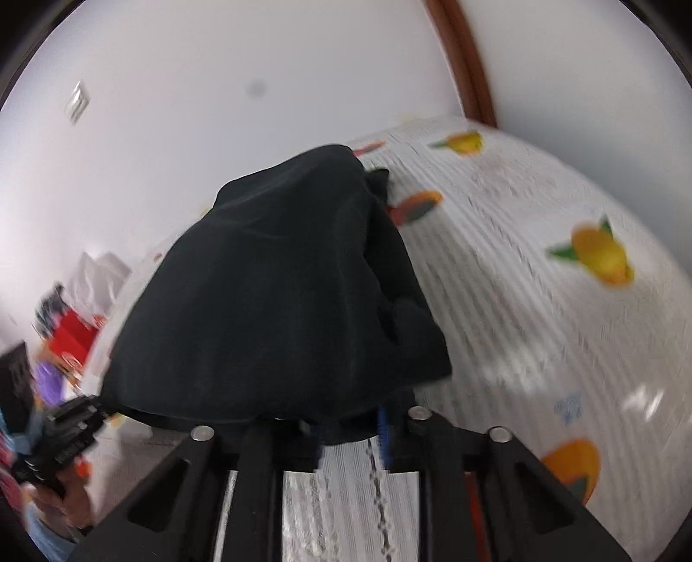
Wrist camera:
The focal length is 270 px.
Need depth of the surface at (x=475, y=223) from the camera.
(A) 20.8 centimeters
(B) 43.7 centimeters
(A) 20.8 centimeters
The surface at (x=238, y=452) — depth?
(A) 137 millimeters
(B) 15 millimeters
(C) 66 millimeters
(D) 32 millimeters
(C) 66 millimeters
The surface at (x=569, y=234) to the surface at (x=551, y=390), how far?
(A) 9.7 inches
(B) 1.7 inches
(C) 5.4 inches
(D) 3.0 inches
(C) 5.4 inches
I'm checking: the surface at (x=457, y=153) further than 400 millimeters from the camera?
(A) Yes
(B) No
(B) No
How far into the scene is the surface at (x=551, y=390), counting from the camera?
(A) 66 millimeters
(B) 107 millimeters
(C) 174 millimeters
(B) 107 millimeters
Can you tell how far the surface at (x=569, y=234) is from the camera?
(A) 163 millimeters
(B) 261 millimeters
(A) 163 millimeters
